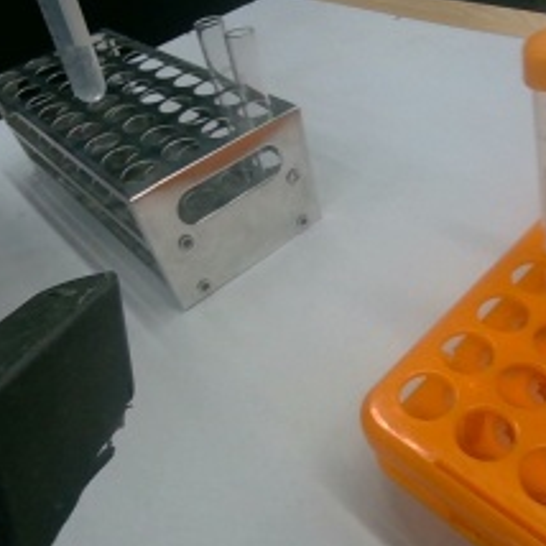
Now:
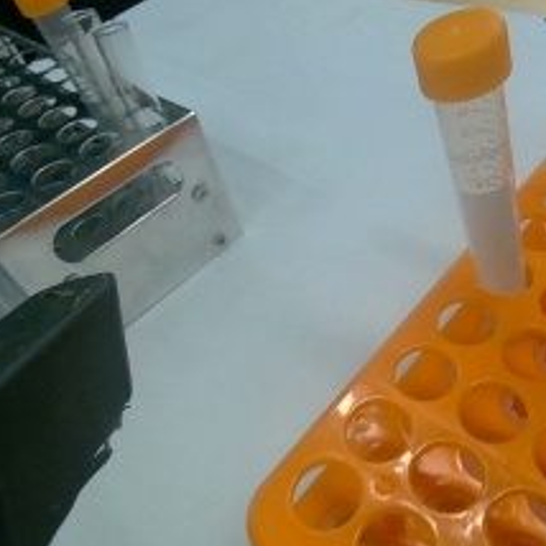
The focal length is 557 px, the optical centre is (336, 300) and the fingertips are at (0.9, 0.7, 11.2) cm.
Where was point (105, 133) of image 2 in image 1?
[221, 119]
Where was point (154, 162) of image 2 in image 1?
[261, 145]
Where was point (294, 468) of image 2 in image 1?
[400, 377]
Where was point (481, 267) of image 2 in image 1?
out of view
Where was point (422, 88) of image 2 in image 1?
[525, 78]
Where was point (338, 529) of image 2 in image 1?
[437, 420]
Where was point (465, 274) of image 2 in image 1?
[535, 241]
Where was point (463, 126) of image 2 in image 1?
out of view
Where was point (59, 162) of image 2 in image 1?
[185, 139]
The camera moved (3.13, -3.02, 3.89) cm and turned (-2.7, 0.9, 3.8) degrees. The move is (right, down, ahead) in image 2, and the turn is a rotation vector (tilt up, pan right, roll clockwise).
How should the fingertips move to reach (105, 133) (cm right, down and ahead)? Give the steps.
In image 1: (221, 119)
Lens distortion: small
Corrected for the turn = (221, 119) rotated by (2.7, -0.9, -3.8) degrees = (197, 97)
Parallax in x = 197 − 105 = 92 px
Pixels from centre = 197 − 336 = -139 px
Depth = (focal length × move right − pixels from centre × move ahead) ÷ parallax = (557 × 3.13 − (-139) × 3.89) ÷ 92 = (1743.41 − (-540.71)) ÷ 92 = 2284.12 ÷ 92 = 24.8 cm
Right of the camera = (x − centre x) × depth ÷ focal length = (105 − 336) × 24.8 ÷ 557 = -10.3 cm
Down from the camera = (y − centre y) × depth ÷ focal length = (133 − 300) × 24.8 ÷ 557 = -7.4 cm
From the fingertips = (right, down, depth) − fingertips = (-10.3, -7.4, 24.8) − (0.9, 0.7, 11.2) = (-11.2, -8.1, 13.6) cm
Would the fingertips close on that exact spot? no
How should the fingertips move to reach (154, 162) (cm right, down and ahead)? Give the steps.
In image 1: (261, 145)
Lens distortion: small
Corrected for the turn = (261, 145) rotated by (2.7, -0.9, -3.8) degrees = (240, 122)
Parallax in x = 240 − 154 = 86 px
Pixels from centre = 240 − 336 = -96 px
Depth = (focal length × move right − pixels from centre × move ahead) ÷ parallax = (557 × 3.13 − (-96) × 3.89) ÷ 86 = (1743.41 − (-373.44)) ÷ 86 = 2116.85 ÷ 86 = 24.6 cm
Right of the camera = (x − centre x) × depth ÷ focal length = (154 − 336) × 24.6 ÷ 557 = -8.0 cm
Down from the camera = (y − centre y) × depth ÷ focal length = (162 − 300) × 24.6 ÷ 557 = -6.1 cm
From the fingertips = (right, down, depth) − fingertips = (-8.0, -6.1, 24.6) − (0.9, 0.7, 11.2) = (-8.9, -6.8, 13.4) cm
Would the fingertips close on that exact spot? no
